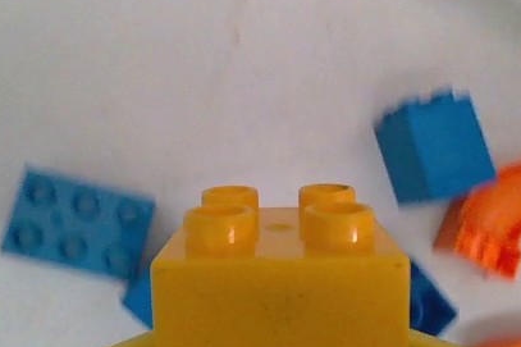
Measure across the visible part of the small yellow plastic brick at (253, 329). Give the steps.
True size: about 3.1 cm
Opposite edges: (155, 329), (407, 329)
Apparent size = 407 - 155 = 252 px
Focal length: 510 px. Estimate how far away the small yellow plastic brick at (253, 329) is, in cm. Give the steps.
Depth = focal length * true size / apparent size = 510 * 3.1 / 252 = 6.3 cm
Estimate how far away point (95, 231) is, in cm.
18.2
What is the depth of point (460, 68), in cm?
24.5
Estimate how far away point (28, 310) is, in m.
0.191
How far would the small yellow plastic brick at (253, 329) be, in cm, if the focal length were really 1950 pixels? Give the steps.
Depth = focal length * true size / apparent size = 1950 * 3.1 / 252 = 24.0 cm
